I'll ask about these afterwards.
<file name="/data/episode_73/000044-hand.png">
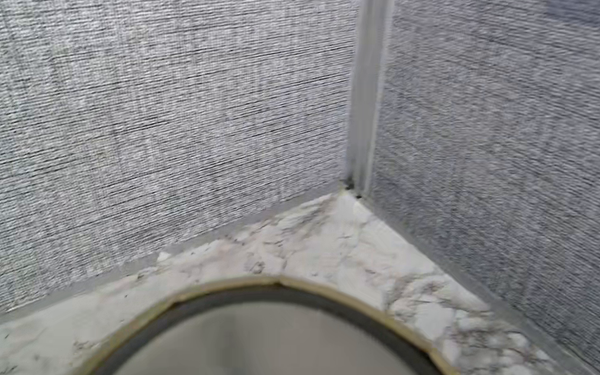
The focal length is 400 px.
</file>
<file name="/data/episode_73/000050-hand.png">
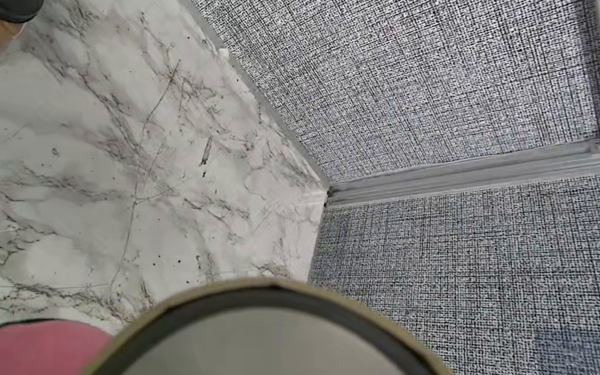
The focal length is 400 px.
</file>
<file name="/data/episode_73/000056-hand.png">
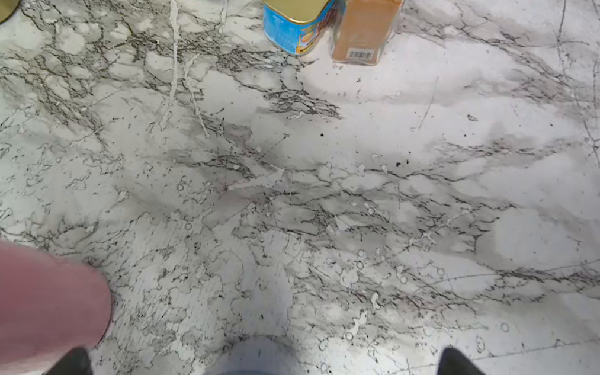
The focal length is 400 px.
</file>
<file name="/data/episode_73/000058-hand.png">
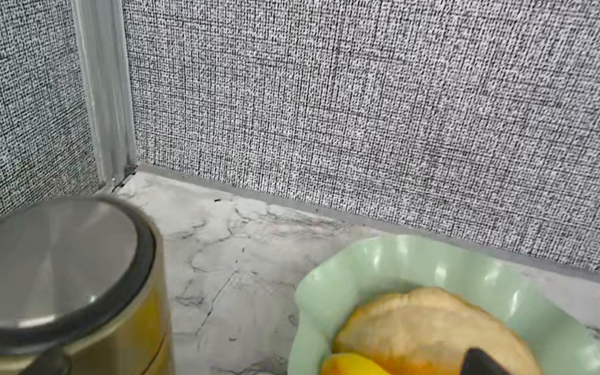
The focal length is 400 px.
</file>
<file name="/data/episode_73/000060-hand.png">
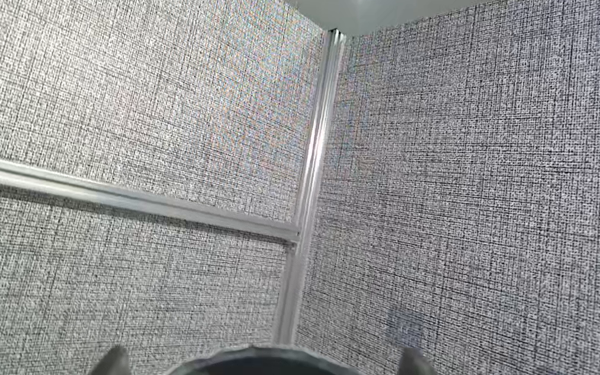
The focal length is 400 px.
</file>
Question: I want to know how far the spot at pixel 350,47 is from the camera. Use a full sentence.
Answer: Measured from the camera, the spot at pixel 350,47 is 95.3 centimetres away.

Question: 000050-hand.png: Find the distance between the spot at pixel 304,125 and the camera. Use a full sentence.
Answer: The image puts the spot at pixel 304,125 at a depth of 72.7 centimetres.

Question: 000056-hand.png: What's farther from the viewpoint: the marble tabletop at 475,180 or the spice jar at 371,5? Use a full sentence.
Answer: Ranking the marble tabletop at 475,180 and the spice jar at 371,5 by depth, the farther comes out as the marble tabletop.

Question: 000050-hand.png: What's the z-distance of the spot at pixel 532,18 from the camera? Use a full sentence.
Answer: The spot at pixel 532,18 has a depth from the camera of 50.1 centimetres.

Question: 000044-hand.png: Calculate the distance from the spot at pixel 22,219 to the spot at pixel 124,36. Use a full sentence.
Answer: As the crow flies, the spot at pixel 22,219 to the spot at pixel 124,36 is 25.2 centimetres.

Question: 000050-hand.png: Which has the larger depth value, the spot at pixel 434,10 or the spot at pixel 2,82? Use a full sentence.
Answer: Between the spot at pixel 2,82 and the spot at pixel 434,10, the one that lies farther from the camera is the spot at pixel 434,10.

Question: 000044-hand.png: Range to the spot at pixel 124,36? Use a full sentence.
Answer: The estimated depth of the spot at pixel 124,36 from the camera is 43.6 centimetres.

